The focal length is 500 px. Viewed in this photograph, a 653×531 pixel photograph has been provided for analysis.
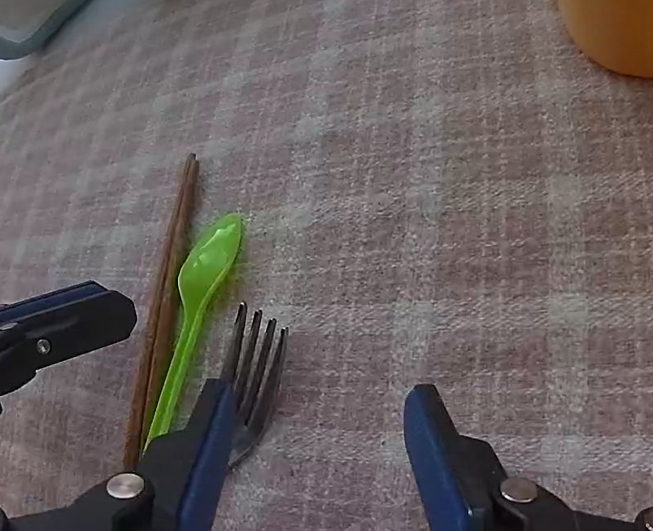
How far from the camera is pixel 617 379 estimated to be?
117 mm

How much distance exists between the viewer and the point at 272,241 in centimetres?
18.3

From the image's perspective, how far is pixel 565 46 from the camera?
15.9 cm

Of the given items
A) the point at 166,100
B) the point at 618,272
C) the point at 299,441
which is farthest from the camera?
the point at 166,100

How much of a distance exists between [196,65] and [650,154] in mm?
221

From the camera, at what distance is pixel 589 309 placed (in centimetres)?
12.7

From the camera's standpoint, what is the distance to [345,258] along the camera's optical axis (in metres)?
0.168

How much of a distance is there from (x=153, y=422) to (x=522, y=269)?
136 mm

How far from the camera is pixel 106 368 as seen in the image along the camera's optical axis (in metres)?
0.197

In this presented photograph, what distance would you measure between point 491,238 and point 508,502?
0.299 feet

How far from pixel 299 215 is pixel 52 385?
5.78 inches

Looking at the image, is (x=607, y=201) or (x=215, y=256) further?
(x=215, y=256)

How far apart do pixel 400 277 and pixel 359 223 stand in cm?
2.6

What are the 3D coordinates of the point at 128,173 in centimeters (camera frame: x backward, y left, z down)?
(-23.8, 10.1, -4.7)

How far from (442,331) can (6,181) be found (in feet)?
1.078

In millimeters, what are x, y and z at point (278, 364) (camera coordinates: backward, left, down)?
(-160, 15, 32)

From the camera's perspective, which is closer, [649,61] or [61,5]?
[649,61]

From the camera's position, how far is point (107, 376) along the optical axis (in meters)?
0.196

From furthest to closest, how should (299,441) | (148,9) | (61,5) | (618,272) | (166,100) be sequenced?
(61,5)
(148,9)
(166,100)
(299,441)
(618,272)

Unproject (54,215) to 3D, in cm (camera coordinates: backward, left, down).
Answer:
(-26.0, 15.8, -2.9)

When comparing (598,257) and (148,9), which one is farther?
(148,9)

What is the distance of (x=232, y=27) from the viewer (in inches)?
9.78

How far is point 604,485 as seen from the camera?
0.354 feet
